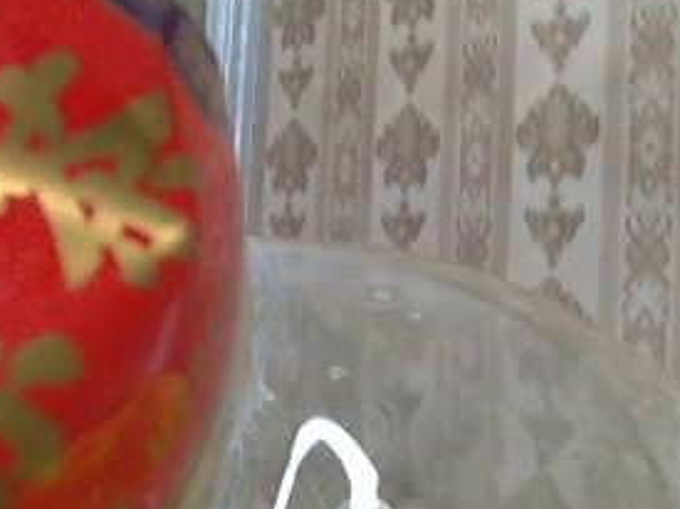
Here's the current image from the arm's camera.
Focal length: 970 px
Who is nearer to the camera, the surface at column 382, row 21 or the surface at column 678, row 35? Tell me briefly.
The surface at column 678, row 35 is closest.
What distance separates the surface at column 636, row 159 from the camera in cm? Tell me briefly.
63.3 cm or so.
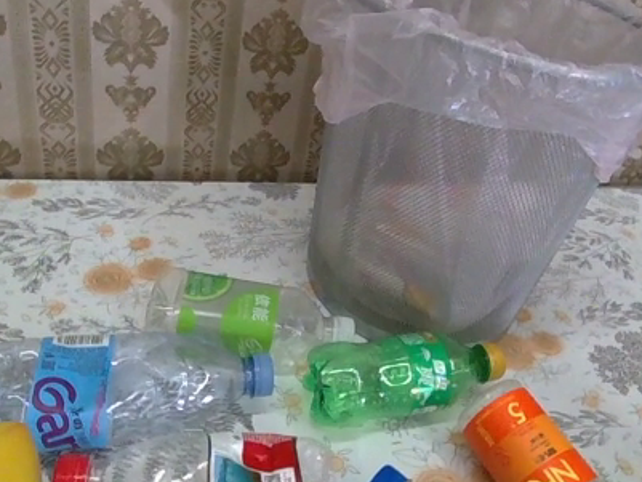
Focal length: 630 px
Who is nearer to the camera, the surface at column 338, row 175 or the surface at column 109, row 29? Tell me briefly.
The surface at column 338, row 175 is closest.
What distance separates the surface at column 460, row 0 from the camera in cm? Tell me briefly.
56.1 cm or so.
